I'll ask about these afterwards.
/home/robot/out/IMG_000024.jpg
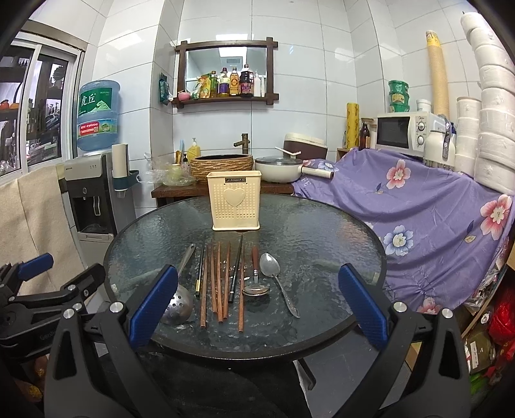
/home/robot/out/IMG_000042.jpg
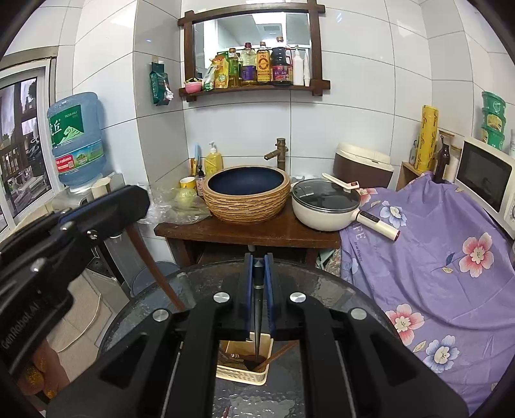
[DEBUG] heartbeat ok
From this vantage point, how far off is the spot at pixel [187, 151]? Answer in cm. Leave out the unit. 110.3
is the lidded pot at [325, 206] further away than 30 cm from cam yes
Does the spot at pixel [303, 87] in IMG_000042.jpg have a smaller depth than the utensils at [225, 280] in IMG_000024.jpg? no
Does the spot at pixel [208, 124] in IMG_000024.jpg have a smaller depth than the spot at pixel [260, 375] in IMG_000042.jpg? no
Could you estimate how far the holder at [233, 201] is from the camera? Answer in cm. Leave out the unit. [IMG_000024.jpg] 53.0
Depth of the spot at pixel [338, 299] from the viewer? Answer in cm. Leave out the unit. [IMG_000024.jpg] 29.5
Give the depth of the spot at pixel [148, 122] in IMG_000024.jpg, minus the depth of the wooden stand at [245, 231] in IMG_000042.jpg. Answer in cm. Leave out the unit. 15.6
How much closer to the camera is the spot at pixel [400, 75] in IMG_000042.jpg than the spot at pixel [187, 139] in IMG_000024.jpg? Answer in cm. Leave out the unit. 68.0
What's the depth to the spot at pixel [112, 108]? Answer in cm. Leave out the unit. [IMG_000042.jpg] 61.1
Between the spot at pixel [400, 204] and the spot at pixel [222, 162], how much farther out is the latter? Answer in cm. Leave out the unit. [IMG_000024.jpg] 33.1
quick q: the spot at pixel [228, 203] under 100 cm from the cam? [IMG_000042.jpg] yes
